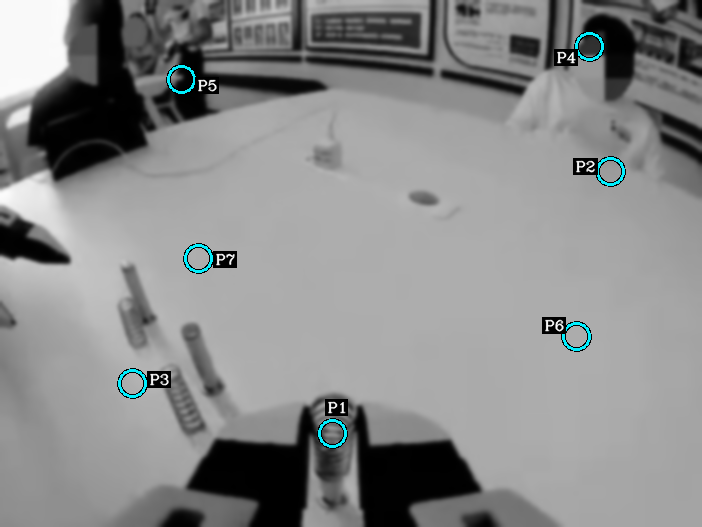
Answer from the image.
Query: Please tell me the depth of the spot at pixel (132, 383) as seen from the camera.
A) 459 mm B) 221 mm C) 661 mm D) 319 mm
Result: B
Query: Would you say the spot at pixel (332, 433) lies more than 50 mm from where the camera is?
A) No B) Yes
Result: B
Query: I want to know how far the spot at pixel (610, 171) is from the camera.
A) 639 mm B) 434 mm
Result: A
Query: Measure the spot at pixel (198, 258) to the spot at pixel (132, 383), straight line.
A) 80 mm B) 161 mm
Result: B
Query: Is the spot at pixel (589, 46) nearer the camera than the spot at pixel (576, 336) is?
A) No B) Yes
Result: A
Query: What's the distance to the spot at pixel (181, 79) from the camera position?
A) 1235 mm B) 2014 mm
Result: B
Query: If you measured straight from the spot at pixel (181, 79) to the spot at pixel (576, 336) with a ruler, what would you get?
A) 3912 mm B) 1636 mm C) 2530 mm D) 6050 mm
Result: C
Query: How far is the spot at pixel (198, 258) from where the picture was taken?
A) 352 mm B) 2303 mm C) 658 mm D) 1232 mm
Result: A
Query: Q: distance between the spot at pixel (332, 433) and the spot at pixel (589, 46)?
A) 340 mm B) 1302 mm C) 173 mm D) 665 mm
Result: B
